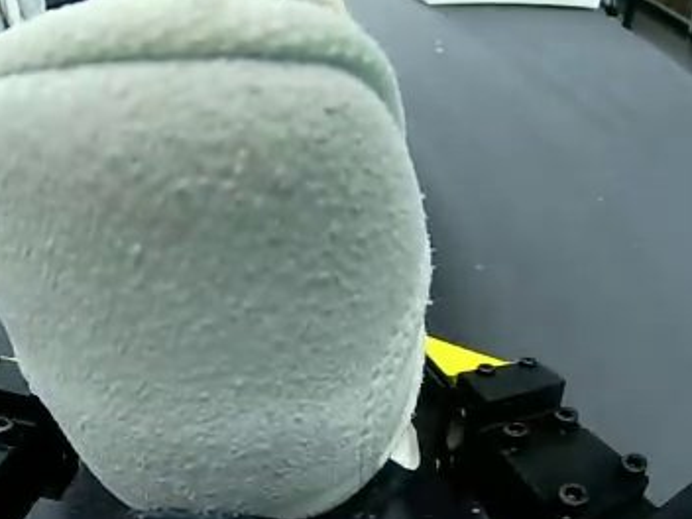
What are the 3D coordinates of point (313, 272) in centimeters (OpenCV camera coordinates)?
(-0.4, 0.2, 5.0)

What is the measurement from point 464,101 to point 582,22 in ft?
1.048

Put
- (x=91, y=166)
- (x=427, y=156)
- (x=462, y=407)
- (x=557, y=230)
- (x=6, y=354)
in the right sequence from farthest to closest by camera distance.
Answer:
(x=427, y=156)
(x=557, y=230)
(x=6, y=354)
(x=462, y=407)
(x=91, y=166)

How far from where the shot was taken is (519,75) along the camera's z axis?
0.273m

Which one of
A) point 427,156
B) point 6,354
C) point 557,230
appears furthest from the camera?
point 427,156

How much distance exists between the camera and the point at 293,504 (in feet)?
0.218

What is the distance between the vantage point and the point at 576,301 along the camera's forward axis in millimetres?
150

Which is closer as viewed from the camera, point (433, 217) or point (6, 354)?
point (6, 354)

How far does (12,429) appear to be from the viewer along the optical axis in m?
0.054

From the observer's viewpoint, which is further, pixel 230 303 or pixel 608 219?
pixel 608 219

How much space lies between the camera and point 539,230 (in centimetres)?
17.3

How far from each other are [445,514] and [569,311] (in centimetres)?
8.8

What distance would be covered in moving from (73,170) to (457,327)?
13.1 cm

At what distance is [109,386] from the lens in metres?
0.050

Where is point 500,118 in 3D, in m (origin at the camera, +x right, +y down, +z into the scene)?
(0.096, -0.080, 0.230)

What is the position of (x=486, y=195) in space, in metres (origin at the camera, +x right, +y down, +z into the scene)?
(0.067, -0.028, 0.187)

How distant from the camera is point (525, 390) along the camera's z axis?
7.7cm

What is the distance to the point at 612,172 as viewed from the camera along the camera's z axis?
203 mm

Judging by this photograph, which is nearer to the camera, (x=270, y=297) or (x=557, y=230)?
(x=270, y=297)

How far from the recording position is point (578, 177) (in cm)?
19.8

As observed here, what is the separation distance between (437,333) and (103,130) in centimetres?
12.5

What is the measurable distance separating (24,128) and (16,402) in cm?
5.6

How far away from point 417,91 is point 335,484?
23.5cm
